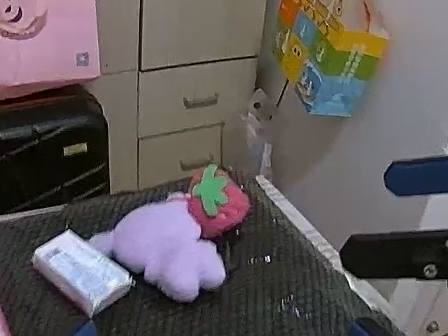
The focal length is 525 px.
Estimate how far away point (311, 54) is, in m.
0.994
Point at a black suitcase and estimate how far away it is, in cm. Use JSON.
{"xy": [26, 157], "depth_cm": 93.7}
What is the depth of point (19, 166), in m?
0.937
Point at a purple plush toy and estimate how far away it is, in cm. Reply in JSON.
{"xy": [166, 256], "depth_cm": 41.7}
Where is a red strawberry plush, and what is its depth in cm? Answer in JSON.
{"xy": [219, 201], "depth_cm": 47.1}
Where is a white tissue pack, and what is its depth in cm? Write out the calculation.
Location: (82, 273)
Endpoints: (61, 292), (99, 251)
Span in the image = √((99 − 61)² + (292 − 251)²) = 56 px
Actual span ≈ 4.6 cm
Depth = focal length × actual span ÷ span in the image = 525 × 4.6 ÷ 56 = 43.1 cm
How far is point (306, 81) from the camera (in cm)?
102.1
